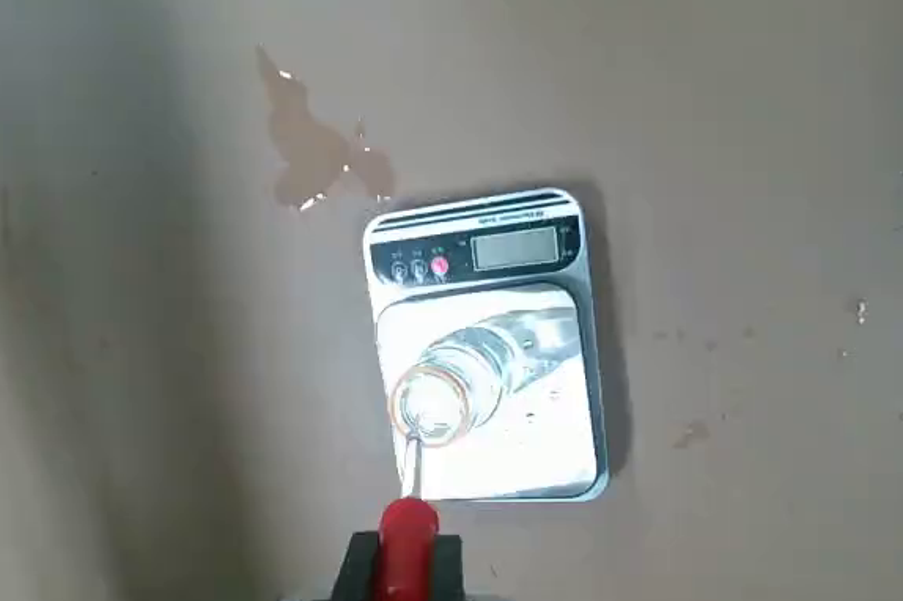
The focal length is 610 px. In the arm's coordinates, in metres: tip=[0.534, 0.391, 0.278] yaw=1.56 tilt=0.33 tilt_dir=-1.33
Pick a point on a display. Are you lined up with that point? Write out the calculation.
Display: at (515, 250)
Going straight down, the gripper lands at: (551, 365)
Gap right in the picture ≈ -0.026 m
Gap up in the picture ≈ 0.071 m
Picture right, in the arm's axes = (cos(yaw), sin(yaw)) = (cos(1.56), sin(1.56)) = (0.011, 1.000)
Picture up, in the arm's axes = (-sin(yaw), cos(yaw)) = (-1.000, 0.011)
Move = gap right · picture right + gap up · picture up = -0.026 · (0.011, 1.000) + 0.071 · (-1.000, 0.011) = (-0.071, -0.025) m
Target = tip + move = (0.534, 0.391) + (-0.071, -0.025) = (0.463, 0.366) m
Length of the move = √((-0.071)² + (-0.025)²) = 0.075 m
Lined up (within 0.02 m)? 0.075 ≥ 0.02, so no
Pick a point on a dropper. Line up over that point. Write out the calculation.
Dropper: at (405, 576)
Going straight down, the gripper lands at: (551, 365)
Gap right in the picture ≈ 0.007 m, after correcting for the viewing angle (in raw pixels, the point is left of the landing spot)
Gap up in the picture ≈ 0.008 m, after correcting for the viewing angle (in raw pixels, the point is below the landing spot)
Picture right, in the arm's axes = (cos(yaw), sin(yaw)) = (cos(1.56), sin(1.56)) = (0.011, 1.000)
Picture up, in the arm's axes = (-sin(yaw), cos(yaw)) = (-1.000, 0.011)
Move = gap right · picture right + gap up · picture up = 0.007 · (0.011, 1.000) + 0.008 · (-1.000, 0.011) = (-0.008, 0.007) m
Target = tip + move = (0.534, 0.391) + (-0.008, 0.007) = (0.526, 0.398) m
Length of the move = √((-0.008)² + 0.007²) = 0.011 m
Lined up before moving (within 0.02 m)? 0.011 < 0.02, so yes
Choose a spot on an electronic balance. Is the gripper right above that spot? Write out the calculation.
Electronic balance: at (543, 458)
Going straight down, the gripper lands at: (551, 365)
Gap right in the picture ≈ -0.003 m
Gap up in the picture ≈ -0.063 m
Picture right, in the arm's axes = (cos(yaw), sin(yaw)) = (cos(1.56), sin(1.56)) = (0.011, 1.000)
Picture up, in the arm's axes = (-sin(yaw), cos(yaw)) = (-1.000, 0.011)
Move = gap right · picture right + gap up · picture up = -0.003 · (0.011, 1.000) + (-0.063) · (-1.000, 0.011) = (0.063, -0.004) m
Target = tip + move = (0.534, 0.391) + (0.063, -0.004) = (0.597, 0.387) m
Length of the move = √(0.063² + (-0.004)²) = 0.063 m
Lined up (within 0.02 m)? 0.063 ≥ 0.02, so no
